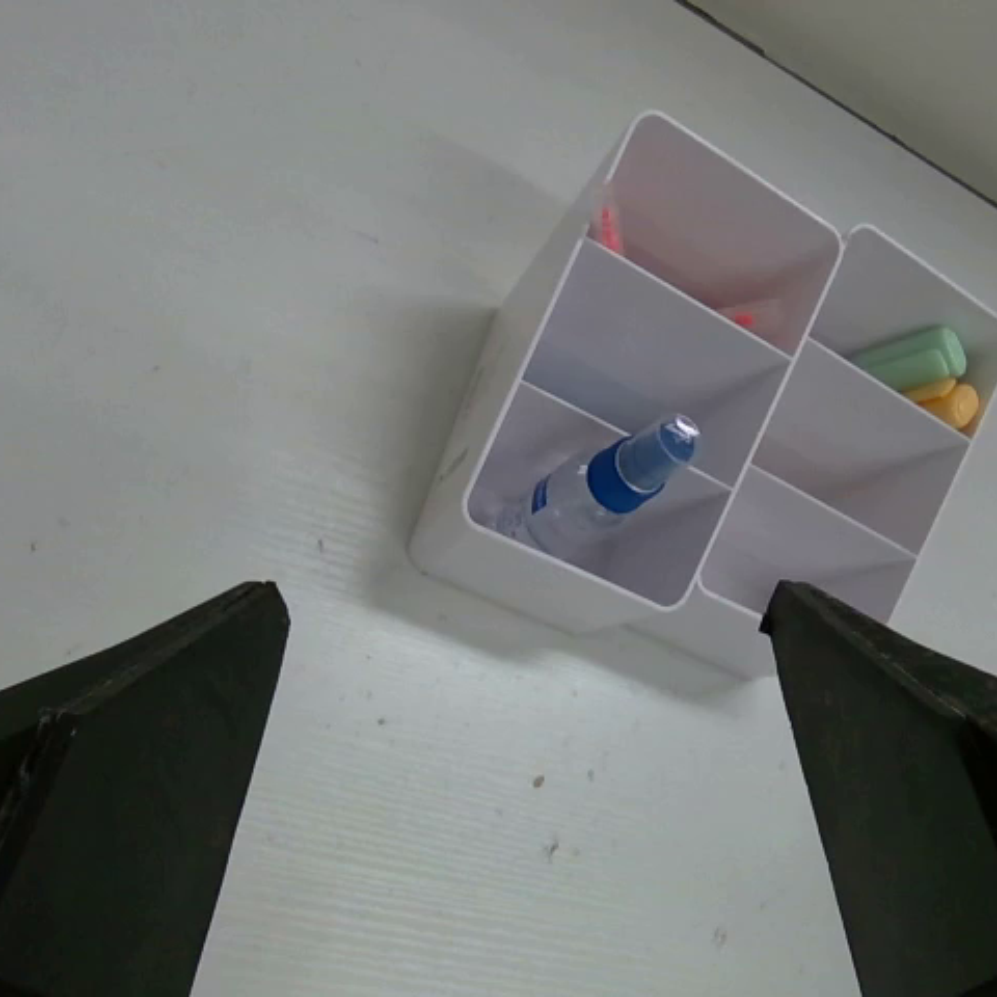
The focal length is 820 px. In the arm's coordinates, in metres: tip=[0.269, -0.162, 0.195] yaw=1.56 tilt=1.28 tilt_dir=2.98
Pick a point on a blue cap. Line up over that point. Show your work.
Blue cap: at (628, 472)
Where the gripper would land: (325, 710)
Error right in the picture: about 0.066 m
Error up in the picture: about 0.065 m
Picture right, in the arm's axes = (cos(yaw), sin(yaw)) = (cos(1.56), sin(1.56)) = (0.011, 1.000)
Picture up, in the arm's axes = (-sin(yaw), cos(yaw)) = (-1.000, 0.011)
Move = error right * picture right + error up * picture up = 0.066 * (0.011, 1.000) + 0.065 * (-1.000, 0.011) = (-0.064, 0.067) m
Goal = tip + move = (0.269, -0.162) + (-0.064, 0.067) = (0.205, -0.095) m
Distance to move = sqrt((-0.064)^2 + 0.067^2) = 0.093 m
Lined up already (within 0.02 m)? 0.093 >= 0.02, so no
